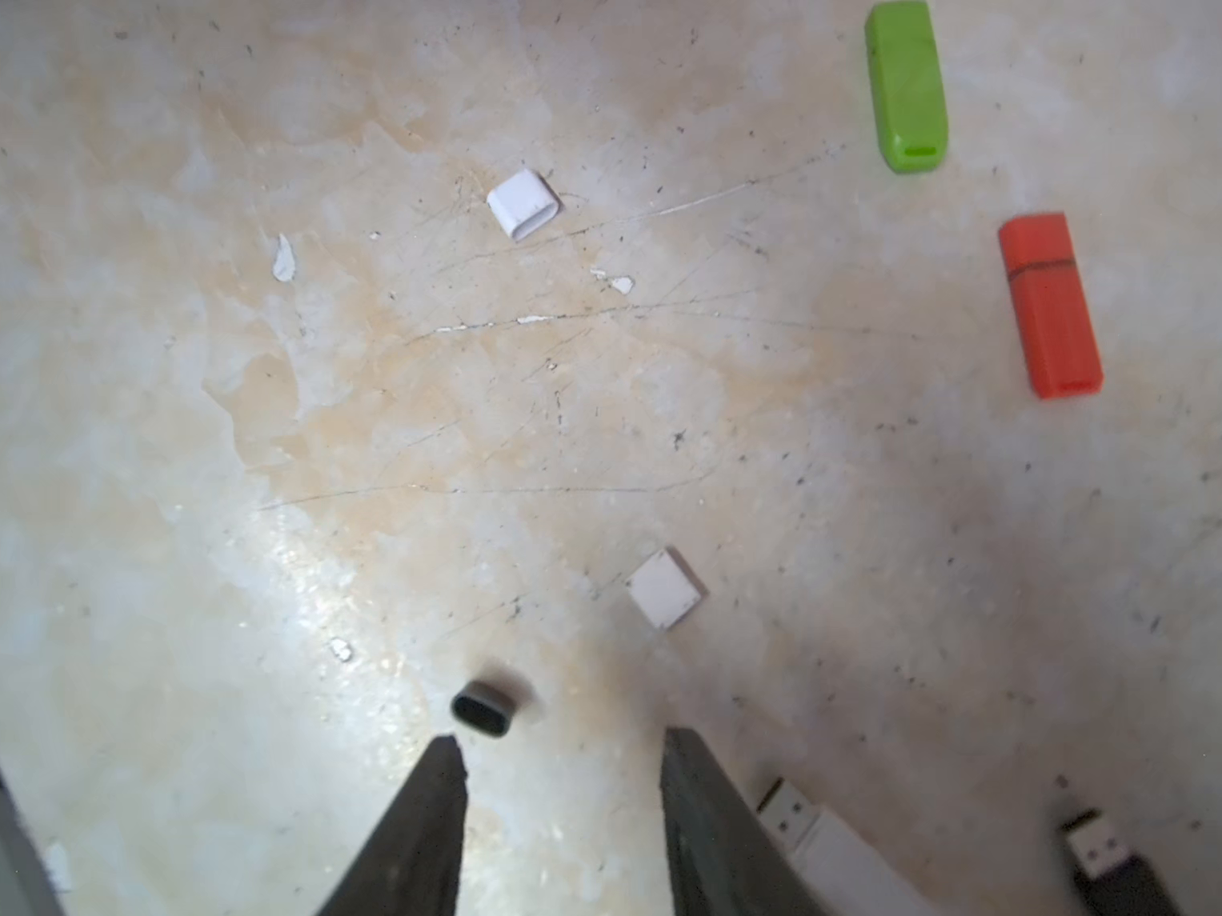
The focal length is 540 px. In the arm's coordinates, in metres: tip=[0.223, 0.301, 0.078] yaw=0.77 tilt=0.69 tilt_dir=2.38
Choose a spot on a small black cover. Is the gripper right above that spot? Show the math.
Small black cover: pixel (485, 710)
Spot straight below the gripper: (567, 705)
Gap right in the picture ≈ -0.023 m
Gap up in the picture ≈ 0.000 m
Picture right, in the arm's axes = (cos(yaw), sin(yaw)) = (cos(0.77), sin(0.77)) = (0.718, 0.696)
Picture up, in the arm's axes = (-sin(yaw), cos(yaw)) = (-0.696, 0.718)
Move = gap right × picture right + gap up × picture up = -0.023 × (0.718, 0.696) + 0.000 × (-0.696, 0.718) = (-0.017, -0.016) m
Target = tip + move = (0.223, 0.301) + (-0.017, -0.016) = (0.206, 0.285) m
Length of the move = √((-0.017)² + (-0.016)²) = 0.023 m
Lined up (within 0.02 m)? 0.023 ≥ 0.02, so no
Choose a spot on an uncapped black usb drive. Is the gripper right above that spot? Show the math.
Uncapped black usb drive: pixel (1133, 902)
Spot straight below the gripper: (567, 705)
Gap right in the picture ≈ 0.148 m
Gap up in the picture ≈ -0.044 m
Picture right, in the arm's axes = (cos(yaw), sin(yaw)) = (cos(0.77), sin(0.77)) = (0.718, 0.696)
Picture up, in the arm's axes = (-sin(yaw), cos(yaw)) = (-0.696, 0.718)
Move = gap right × picture right + gap up × picture up = 0.148 × (0.718, 0.696) + (-0.044) × (-0.696, 0.718) = (0.137, 0.071) m
Target = tip + move = (0.223, 0.301) + (0.137, 0.071) = (0.360, 0.372) m
Length of the move = √(0.137² + 0.071²) = 0.154 m
Lined up (within 0.02 m)? 0.154 ≥ 0.02, so no
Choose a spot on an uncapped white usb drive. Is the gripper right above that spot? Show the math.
Uncapped white usb drive: pixel (857, 866)
Spot straight below the gripper: (567, 705)
Gap right in the picture ≈ 0.080 m
Gap up in the picture ≈ -0.038 m
Picture right, in the arm's axes = (cos(yaw), sin(yaw)) = (cos(0.77), sin(0.77)) = (0.718, 0.696)
Picture up, in the arm's axes = (-sin(yaw), cos(yaw)) = (-0.696, 0.718)
Move = gap right × picture right + gap up × picture up = 0.080 × (0.718, 0.696) + (-0.038) × (-0.696, 0.718) = (0.084, 0.028) m
Target = tip + move = (0.223, 0.301) + (0.084, 0.028) = (0.307, 0.329) m
Length of the move = √(0.084² + 0.028²) = 0.089 m
Lined up (within 0.02 m)? 0.089 ≥ 0.02, so no
